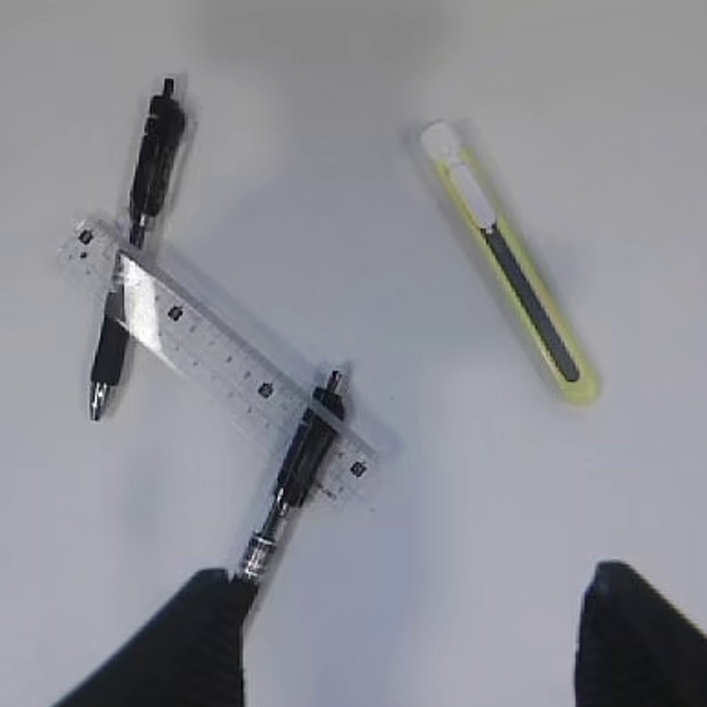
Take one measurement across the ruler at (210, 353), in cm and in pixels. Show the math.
True size: about 16.1 cm
Endpoints: (71, 235), (364, 485)
Size in the image = sqrt((364 - 71)^2 + (485 - 235)^2) = 385 px
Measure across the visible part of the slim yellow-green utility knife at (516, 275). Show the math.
True size: about 12.8 cm
Endpoints: (432, 124), (587, 401)
Size in the image = sqrt((587 - 432)^2 + (401 - 124)^2) = 317 px
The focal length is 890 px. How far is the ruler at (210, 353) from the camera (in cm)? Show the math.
Distance from the camera = focal length * true size / size in the image = 890 * 16.1 / 385 = 37.2 cm
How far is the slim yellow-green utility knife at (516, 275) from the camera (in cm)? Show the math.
Distance from the camera = focal length * true size / size in the image = 890 * 12.8 / 317 = 35.9 cm
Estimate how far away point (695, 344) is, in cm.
35.9
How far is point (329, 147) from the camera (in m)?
0.378
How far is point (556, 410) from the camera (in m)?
0.364
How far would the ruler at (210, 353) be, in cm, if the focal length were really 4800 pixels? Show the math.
Distance from the camera = focal length * true size / size in the image = 4800 * 16.1 / 385 = 200.7 cm
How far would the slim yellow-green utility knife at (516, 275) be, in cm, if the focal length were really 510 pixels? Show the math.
Distance from the camera = focal length * true size / size in the image = 510 * 12.8 / 317 = 20.6 cm
